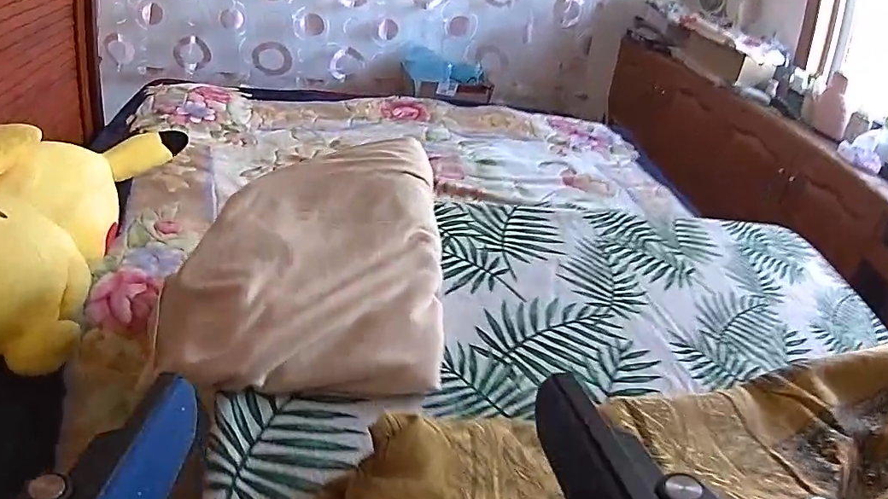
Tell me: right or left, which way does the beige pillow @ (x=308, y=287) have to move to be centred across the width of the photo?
Right

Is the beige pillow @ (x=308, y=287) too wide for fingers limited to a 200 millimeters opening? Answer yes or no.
No

